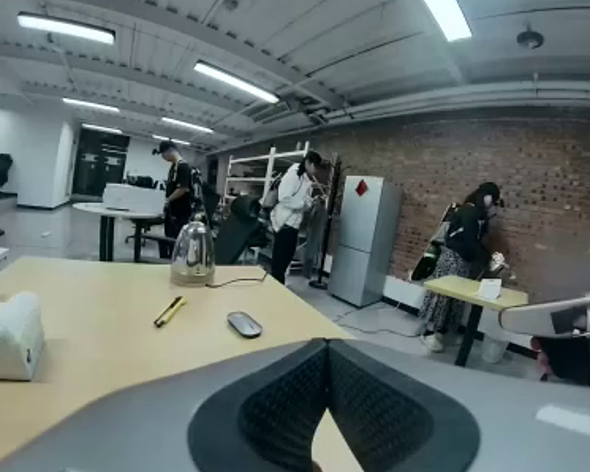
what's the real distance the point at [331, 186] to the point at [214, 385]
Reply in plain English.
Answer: The direct distance between the point at [331, 186] and the point at [214, 385] works out to 357 cm.
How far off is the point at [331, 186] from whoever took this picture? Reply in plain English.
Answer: The point at [331, 186] lies at roughly 350 cm from the camera.
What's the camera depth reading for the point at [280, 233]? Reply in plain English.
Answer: Along the camera's viewing axis, the point at [280, 233] is 262 cm out.
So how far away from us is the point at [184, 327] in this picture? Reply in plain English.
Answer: The distance between the lens and the point at [184, 327] is 54 cm.
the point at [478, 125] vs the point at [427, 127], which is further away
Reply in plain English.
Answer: In terms of distance to the camera, between the point at [478, 125] and the point at [427, 127] the larger belongs to the point at [427, 127].
